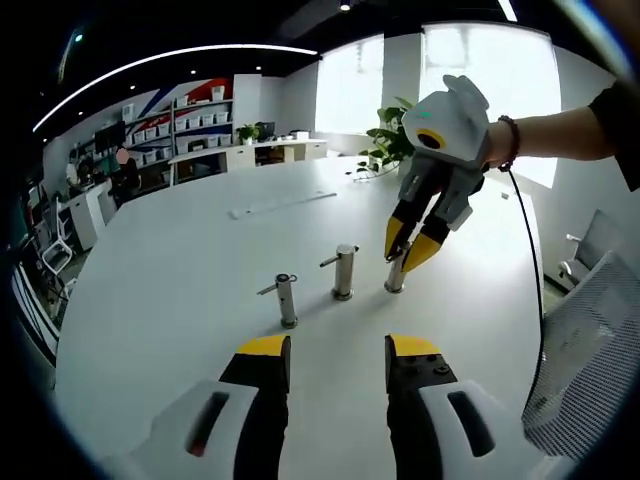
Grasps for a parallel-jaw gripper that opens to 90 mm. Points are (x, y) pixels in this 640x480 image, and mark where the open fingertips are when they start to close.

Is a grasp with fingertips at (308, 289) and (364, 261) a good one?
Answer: Yes

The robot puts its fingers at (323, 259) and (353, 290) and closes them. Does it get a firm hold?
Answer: Yes

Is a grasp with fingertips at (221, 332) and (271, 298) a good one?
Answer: No

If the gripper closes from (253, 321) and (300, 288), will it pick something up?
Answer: Yes

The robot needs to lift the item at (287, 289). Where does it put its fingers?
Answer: [[247, 311], [309, 295]]

